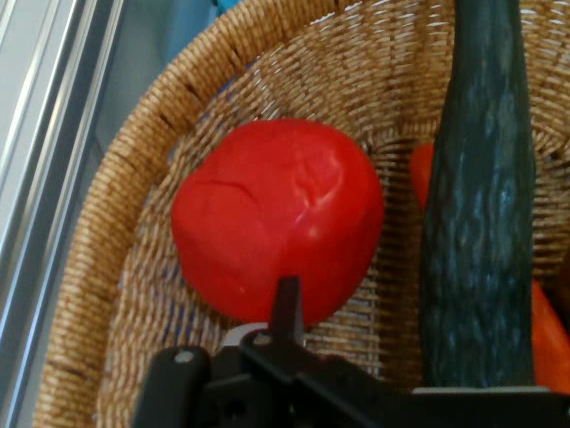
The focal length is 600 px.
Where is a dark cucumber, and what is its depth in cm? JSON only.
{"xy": [480, 199], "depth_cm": 18.4}
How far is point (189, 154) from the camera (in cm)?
23.7
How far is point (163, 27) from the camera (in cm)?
61.1
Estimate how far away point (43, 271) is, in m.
0.352
